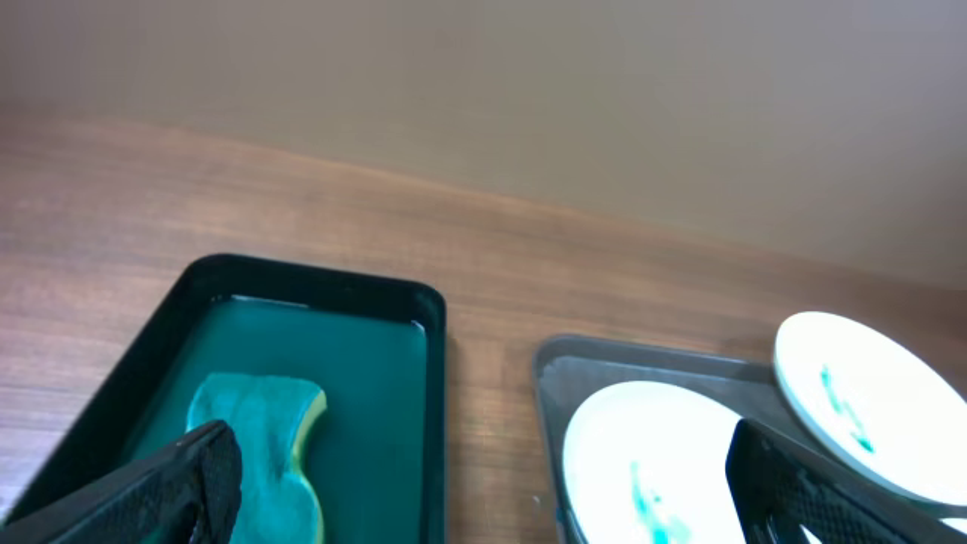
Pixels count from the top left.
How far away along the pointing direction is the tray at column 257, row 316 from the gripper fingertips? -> Around 24.3 cm
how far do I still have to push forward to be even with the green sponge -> Around 14.3 cm
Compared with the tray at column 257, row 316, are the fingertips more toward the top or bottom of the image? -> Bottom
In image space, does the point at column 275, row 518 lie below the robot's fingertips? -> Yep
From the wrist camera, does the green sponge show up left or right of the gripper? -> Left
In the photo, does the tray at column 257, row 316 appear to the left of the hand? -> Yep
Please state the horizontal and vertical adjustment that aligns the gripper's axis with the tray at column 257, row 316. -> Left 16.9 cm, down 11.8 cm
